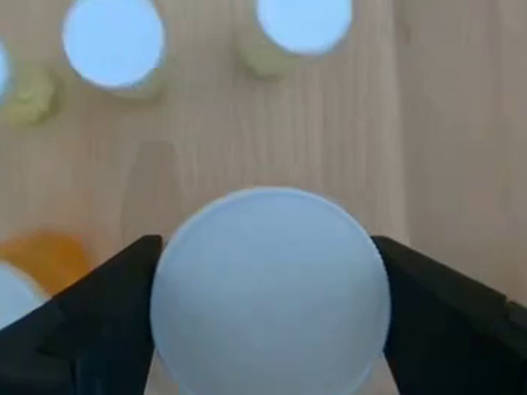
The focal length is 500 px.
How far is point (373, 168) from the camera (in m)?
0.199
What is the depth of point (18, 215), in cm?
19.0
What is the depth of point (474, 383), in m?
0.072
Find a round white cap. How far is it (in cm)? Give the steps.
Position in the image: (114, 24)
Edges: (62, 37), (164, 37)
Span in pixels = 164 - 62 = 102 px
Physical span ≈ 2.6 cm
Depth = focal length · physical span / span in pixels = 500 · 2.6 / 102 = 12.7 cm
